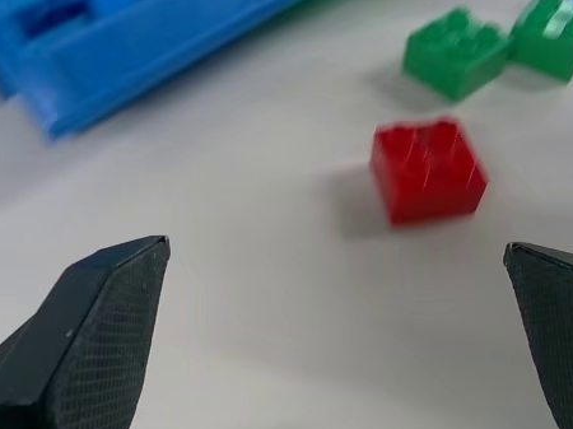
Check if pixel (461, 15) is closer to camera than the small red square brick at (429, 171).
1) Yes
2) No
2)
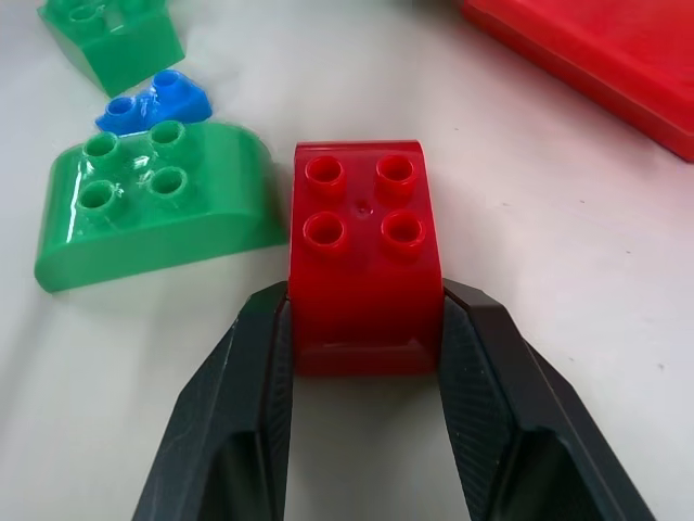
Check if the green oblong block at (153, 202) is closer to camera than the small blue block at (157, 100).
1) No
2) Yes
2)
